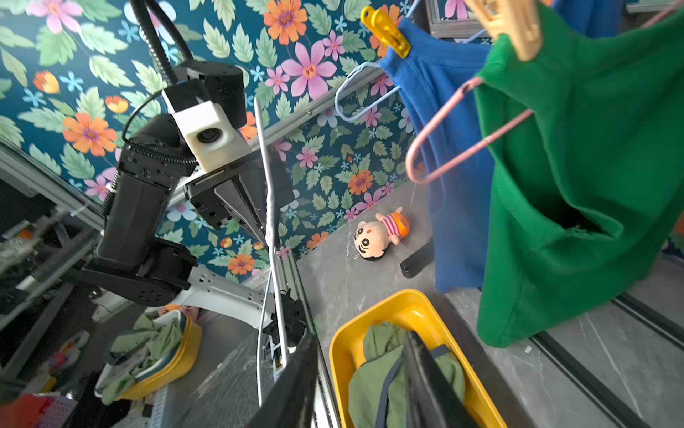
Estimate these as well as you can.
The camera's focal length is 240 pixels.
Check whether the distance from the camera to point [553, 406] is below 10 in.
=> No.
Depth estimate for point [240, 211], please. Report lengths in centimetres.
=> That's 23.6 cm.
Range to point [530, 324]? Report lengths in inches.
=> Close to 15.3 in.
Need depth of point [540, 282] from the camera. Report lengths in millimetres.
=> That's 318 mm.
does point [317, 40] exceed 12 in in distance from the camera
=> Yes.
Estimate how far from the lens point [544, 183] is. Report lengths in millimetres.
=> I'd say 208 mm.
